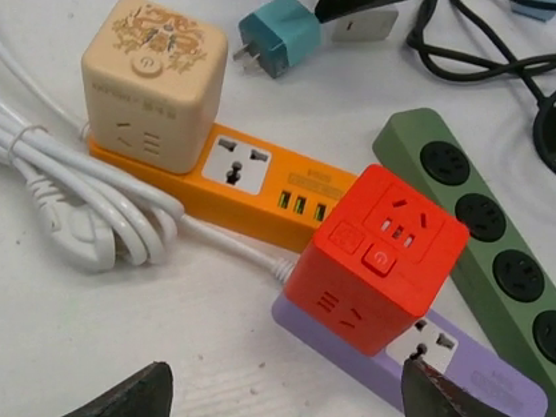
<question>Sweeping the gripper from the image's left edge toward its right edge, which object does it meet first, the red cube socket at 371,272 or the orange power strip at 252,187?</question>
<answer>the orange power strip</answer>
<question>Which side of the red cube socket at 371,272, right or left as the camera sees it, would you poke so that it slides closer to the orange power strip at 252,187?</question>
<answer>right</answer>
